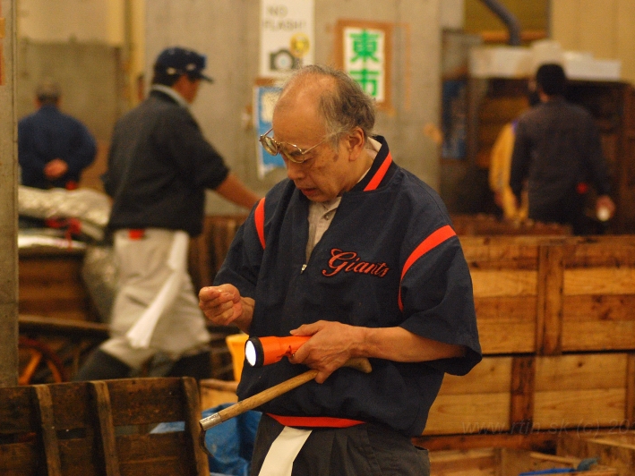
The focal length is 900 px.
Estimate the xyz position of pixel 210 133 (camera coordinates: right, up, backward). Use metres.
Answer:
(-1.06, 1.03, -8.89)

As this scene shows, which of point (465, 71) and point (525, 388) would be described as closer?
point (525, 388)

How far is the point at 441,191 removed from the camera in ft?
37.0

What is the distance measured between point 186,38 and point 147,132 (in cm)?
356

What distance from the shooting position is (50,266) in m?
6.33

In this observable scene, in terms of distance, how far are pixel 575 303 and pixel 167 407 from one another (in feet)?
6.26

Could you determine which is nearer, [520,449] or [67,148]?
[520,449]

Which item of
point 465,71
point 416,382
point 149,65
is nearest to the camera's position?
point 416,382

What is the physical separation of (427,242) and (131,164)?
3324 millimetres

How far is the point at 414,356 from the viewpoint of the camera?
93.8 inches

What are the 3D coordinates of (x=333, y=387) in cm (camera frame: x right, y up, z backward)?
(4, -40, -240)

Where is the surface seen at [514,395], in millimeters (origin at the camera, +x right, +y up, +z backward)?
(892, -716, -4045)

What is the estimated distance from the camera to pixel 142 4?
9263 mm

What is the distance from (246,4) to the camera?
28.9 ft

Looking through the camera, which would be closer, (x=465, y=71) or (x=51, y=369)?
(x=51, y=369)

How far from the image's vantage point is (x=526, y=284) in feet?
13.2

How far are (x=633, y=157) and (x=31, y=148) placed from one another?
23.1 ft

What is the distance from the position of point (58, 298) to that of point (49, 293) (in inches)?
3.0

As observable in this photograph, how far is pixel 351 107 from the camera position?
7.88ft

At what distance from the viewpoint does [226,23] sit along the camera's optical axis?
8781mm

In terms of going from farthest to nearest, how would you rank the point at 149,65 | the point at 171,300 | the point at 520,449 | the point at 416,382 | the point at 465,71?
1. the point at 465,71
2. the point at 149,65
3. the point at 171,300
4. the point at 520,449
5. the point at 416,382

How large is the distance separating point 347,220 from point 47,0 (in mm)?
11548

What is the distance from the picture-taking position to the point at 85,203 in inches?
266
